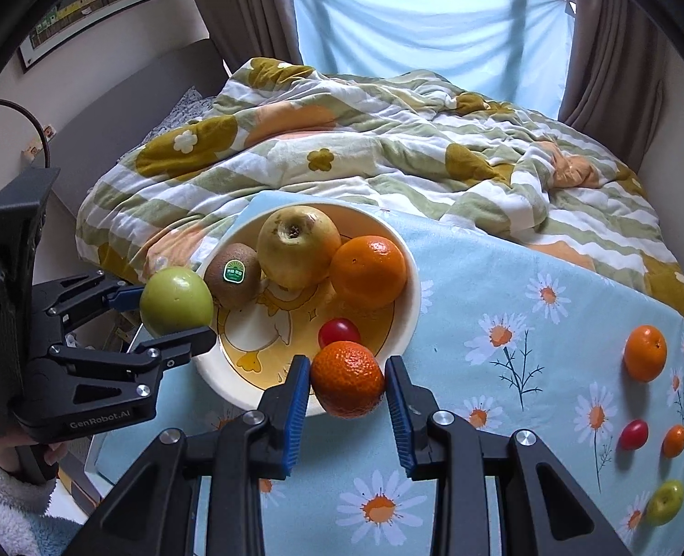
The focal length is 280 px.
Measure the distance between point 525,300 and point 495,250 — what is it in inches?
2.45

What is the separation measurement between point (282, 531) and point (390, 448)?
0.11 meters

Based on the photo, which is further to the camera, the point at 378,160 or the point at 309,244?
the point at 378,160

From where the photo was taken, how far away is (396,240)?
23.2 cm

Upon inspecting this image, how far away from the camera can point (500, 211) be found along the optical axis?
42.4cm

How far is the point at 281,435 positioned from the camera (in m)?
0.07

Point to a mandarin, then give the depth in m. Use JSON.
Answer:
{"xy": [347, 379], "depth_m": 0.108}

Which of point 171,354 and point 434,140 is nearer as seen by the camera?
point 171,354

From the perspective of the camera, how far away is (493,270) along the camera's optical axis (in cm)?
24.4

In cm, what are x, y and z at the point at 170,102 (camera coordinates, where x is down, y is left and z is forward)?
(-81.5, 77.8, 92.2)

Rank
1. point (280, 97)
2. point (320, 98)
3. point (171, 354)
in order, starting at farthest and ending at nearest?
point (280, 97), point (320, 98), point (171, 354)

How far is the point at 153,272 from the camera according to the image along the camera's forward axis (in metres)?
0.58

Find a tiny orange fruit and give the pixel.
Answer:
(674,440)

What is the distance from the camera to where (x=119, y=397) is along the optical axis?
0.09 metres

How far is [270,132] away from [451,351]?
745 mm

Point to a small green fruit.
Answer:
(665, 502)

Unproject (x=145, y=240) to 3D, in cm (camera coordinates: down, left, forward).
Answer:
(-10.9, 52.9, 62.2)

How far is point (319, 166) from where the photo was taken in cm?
63.5

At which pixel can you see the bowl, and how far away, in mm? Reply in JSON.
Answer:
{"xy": [408, 301], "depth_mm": 202}

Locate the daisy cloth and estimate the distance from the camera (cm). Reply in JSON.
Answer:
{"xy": [550, 347], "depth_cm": 19.4}

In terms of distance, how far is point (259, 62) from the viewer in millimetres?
788

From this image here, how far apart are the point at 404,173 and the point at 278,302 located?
1.630 ft
